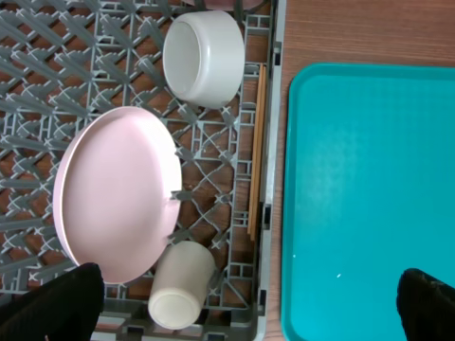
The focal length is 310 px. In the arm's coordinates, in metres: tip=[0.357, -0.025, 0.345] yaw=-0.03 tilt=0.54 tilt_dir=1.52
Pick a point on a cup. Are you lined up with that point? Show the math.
Cup: at (180, 285)
Where the gripper would land: (248, 215)
Error right in the picture ≈ -0.073 m
Error up in the picture ≈ -0.071 m
Picture right, in the arm's axes = (cos(yaw), sin(yaw)) = (cos(-0.03), sin(-0.03)) = (1.000, -0.030)
Picture up, in the arm's axes = (-sin(yaw), cos(yaw)) = (0.030, 1.000)
Move = error right * picture right + error up * picture up = -0.073 * (1.000, -0.030) + (-0.071) * (0.030, 1.000) = (-0.075, -0.069) m
New position = tip + move = (0.357, -0.025) + (-0.075, -0.069) = (0.282, -0.094) m
Length of the move = sqrt((-0.075)^2 + (-0.069)^2) = 0.102 m
Lined up (within 0.02 m)? 0.102 >= 0.02, so no
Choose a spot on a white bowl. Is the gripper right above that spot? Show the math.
White bowl: at (205, 57)
Where the gripper would land: (248, 215)
Error right in the picture ≈ -0.047 m
Error up in the picture ≈ 0.173 m
Picture right, in the arm's axes = (cos(yaw), sin(yaw)) = (cos(-0.03), sin(-0.03)) = (1.000, -0.030)
Picture up, in the arm's axes = (-sin(yaw), cos(yaw)) = (0.030, 1.000)
Move = error right * picture right + error up * picture up = -0.047 * (1.000, -0.030) + 0.173 * (0.030, 1.000) = (-0.042, 0.174) m
New position = tip + move = (0.357, -0.025) + (-0.042, 0.174) = (0.315, 0.149) m
Length of the move = sqrt((-0.042)^2 + 0.174^2) = 0.179 m
Lined up (within 0.02 m)? 0.179 >= 0.02, so no
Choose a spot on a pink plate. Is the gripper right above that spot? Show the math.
Pink plate: at (119, 203)
Where the gripper would land: (248, 215)
Error right in the picture ≈ -0.138 m
Error up in the picture ≈ 0.018 m
Picture right, in the arm's axes = (cos(yaw), sin(yaw)) = (cos(-0.03), sin(-0.03)) = (1.000, -0.030)
Picture up, in the arm's axes = (-sin(yaw), cos(yaw)) = (0.030, 1.000)
Move = error right * picture right + error up * picture up = -0.138 * (1.000, -0.030) + 0.018 * (0.030, 1.000) = (-0.137, 0.022) m
New position = tip + move = (0.357, -0.025) + (-0.137, 0.022) = (0.220, -0.003) m
Length of the move = sqrt((-0.137)^2 + 0.022^2) = 0.139 m
Lined up (within 0.02 m)? 0.139 >= 0.02, so no
